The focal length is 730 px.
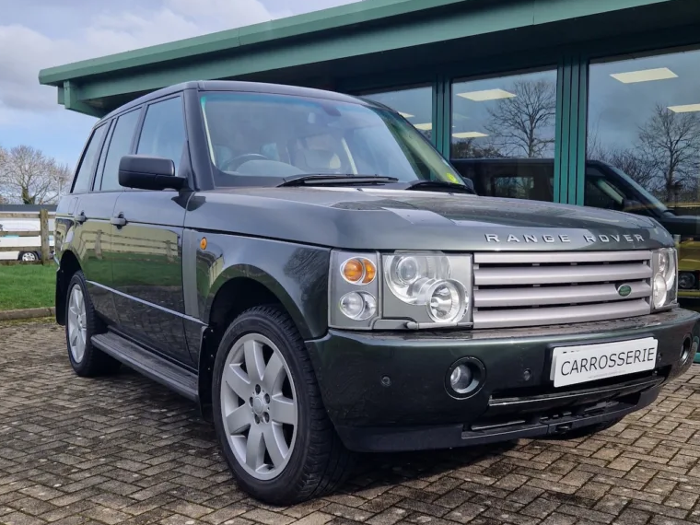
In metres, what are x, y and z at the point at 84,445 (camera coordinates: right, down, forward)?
(-1.43, 0.98, 3.96)

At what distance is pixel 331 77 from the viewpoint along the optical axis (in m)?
8.94

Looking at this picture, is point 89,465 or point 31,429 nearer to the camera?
point 89,465

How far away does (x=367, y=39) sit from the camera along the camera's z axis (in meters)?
7.84

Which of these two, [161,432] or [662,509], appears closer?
[662,509]

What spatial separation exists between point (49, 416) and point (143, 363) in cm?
87

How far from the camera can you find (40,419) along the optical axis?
14.8 feet

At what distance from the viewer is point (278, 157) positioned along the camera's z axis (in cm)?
384

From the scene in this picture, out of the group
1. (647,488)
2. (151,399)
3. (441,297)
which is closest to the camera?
(441,297)

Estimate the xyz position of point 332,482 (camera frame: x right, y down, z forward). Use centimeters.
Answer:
(-7, 88, 294)

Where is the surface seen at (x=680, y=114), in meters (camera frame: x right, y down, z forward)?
(3.01, -1.35, 6.64)

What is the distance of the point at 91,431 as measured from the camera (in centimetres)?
423

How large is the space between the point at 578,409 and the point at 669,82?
15.5 feet

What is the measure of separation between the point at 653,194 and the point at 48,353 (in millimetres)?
5789

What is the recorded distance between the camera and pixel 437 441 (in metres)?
2.69

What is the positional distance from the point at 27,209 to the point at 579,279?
179 ft

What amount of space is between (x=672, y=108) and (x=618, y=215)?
377cm

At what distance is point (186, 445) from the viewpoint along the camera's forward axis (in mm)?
3948

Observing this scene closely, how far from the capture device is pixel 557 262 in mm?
2895

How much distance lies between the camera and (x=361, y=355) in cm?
254

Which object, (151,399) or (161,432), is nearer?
(161,432)

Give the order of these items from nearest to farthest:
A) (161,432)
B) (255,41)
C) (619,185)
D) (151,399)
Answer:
(161,432) < (151,399) < (619,185) < (255,41)

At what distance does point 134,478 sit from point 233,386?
72 centimetres
